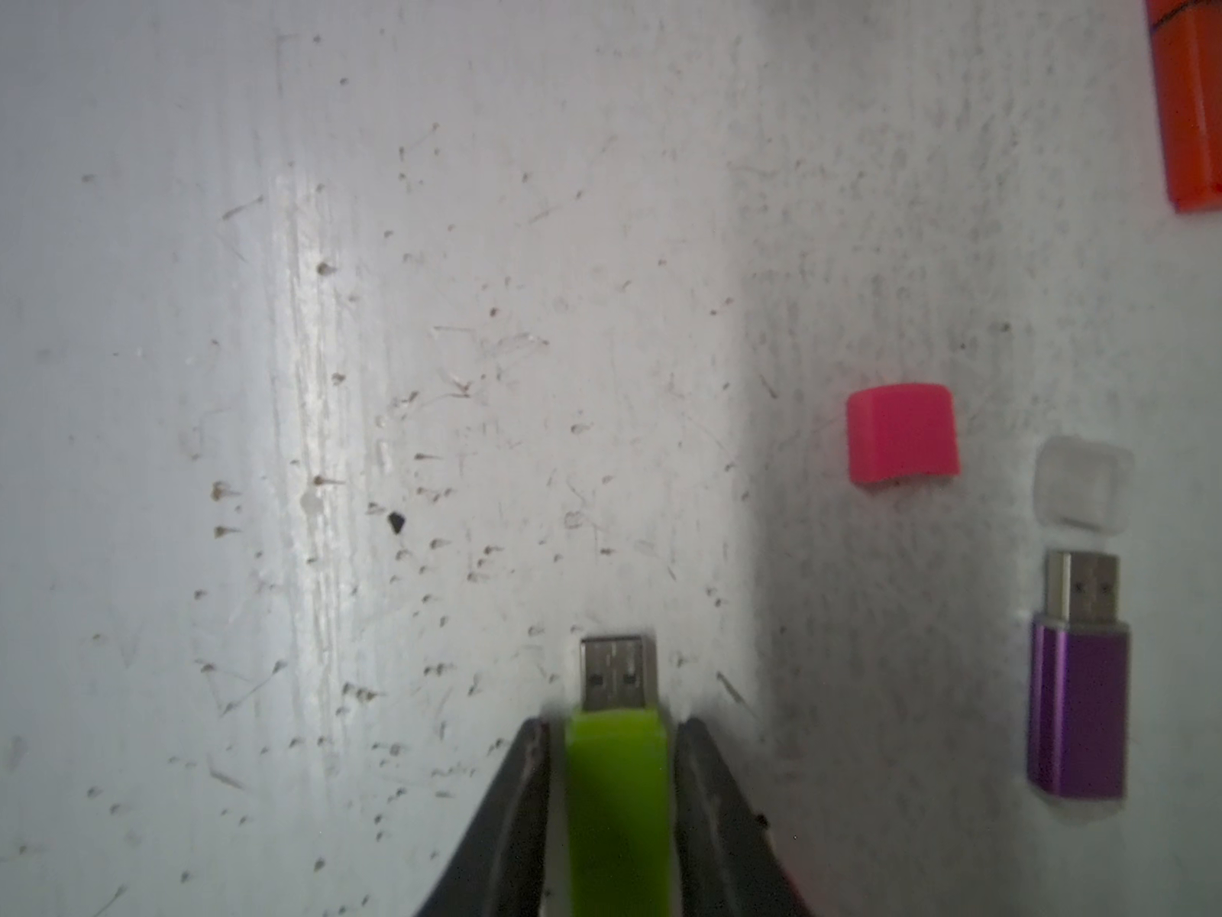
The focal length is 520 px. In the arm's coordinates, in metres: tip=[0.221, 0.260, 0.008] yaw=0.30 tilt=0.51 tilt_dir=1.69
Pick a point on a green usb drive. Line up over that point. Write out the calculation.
Green usb drive: at (619, 792)
Spot straight below the gripper: (616, 748)
Gap right in the picture: about 0.000 m
Gap up in the picture: about -0.005 m
Picture right, in the arm's axes = (cos(yaw), sin(yaw)) = (cos(0.30), sin(0.30)) = (0.955, 0.296)
Picture up, in the arm's axes = (-sin(yaw), cos(yaw)) = (-0.296, 0.955)
Move = gap right * picture right + gap up * picture up = 0.000 * (0.955, 0.296) + (-0.005) * (-0.296, 0.955) = (0.001, -0.005) m
Target = tip + move = (0.221, 0.260) + (0.001, -0.005) = (0.222, 0.255) m
Distance to move = sqrt(0.001^2 + (-0.005)^2) = 0.005 m
Lined up before moving (within 0.02 m)? 0.005 < 0.02, so yes
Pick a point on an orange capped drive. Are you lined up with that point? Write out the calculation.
Orange capped drive: at (1210, 104)
Spot straight below the gripper: (616, 748)
Gap right in the picture: about 0.123 m
Gap up in the picture: about 0.119 m
Picture right, in the arm's axes = (cos(yaw), sin(yaw)) = (cos(0.30), sin(0.30)) = (0.955, 0.296)
Picture up, in the arm's axes = (-sin(yaw), cos(yaw)) = (-0.296, 0.955)
Move = gap right * picture right + gap up * picture up = 0.123 * (0.955, 0.296) + 0.119 * (-0.296, 0.955) = (0.082, 0.150) m
Target = tip + move = (0.221, 0.260) + (0.082, 0.150) = (0.303, 0.410) m
Distance to move = sqrt(0.082^2 + 0.150^2) = 0.171 m
Lined up (within 0.02 m)? 0.171 >= 0.02, so no
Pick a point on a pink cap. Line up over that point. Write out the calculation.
Pink cap: at (904, 435)
Spot straight below the gripper: (616, 748)
Gap right in the picture: about 0.054 m
Gap up in the picture: about 0.054 m
Picture right, in the arm's axes = (cos(yaw), sin(yaw)) = (cos(0.30), sin(0.30)) = (0.955, 0.296)
Picture up, in the arm's axes = (-sin(yaw), cos(yaw)) = (-0.296, 0.955)
Move = gap right * picture right + gap up * picture up = 0.054 * (0.955, 0.296) + 0.054 * (-0.296, 0.955) = (0.036, 0.068) m
Target = tip + move = (0.221, 0.260) + (0.036, 0.068) = (0.257, 0.328) m
Distance to move = sqrt(0.036^2 + 0.068^2) = 0.077 m
Lined up before moving (within 0.02 m)? 0.077 >= 0.02, so no
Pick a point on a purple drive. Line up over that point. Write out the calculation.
Purple drive: at (1078, 707)
Spot straight below the gripper: (616, 748)
Gap right in the picture: about 0.091 m
Gap up in the picture: about 0.005 m
Picture right, in the arm's axes = (cos(yaw), sin(yaw)) = (cos(0.30), sin(0.30)) = (0.955, 0.296)
Picture up, in the arm's axes = (-sin(yaw), cos(yaw)) = (-0.296, 0.955)
Move = gap right * picture right + gap up * picture up = 0.091 * (0.955, 0.296) + 0.005 * (-0.296, 0.955) = (0.085, 0.032) m
Target = tip + move = (0.221, 0.260) + (0.085, 0.032) = (0.306, 0.292) m
Distance to move = sqrt(0.085^2 + 0.032^2) = 0.091 m
Lined up before moving (within 0.02 m)? 0.091 >= 0.02, so no
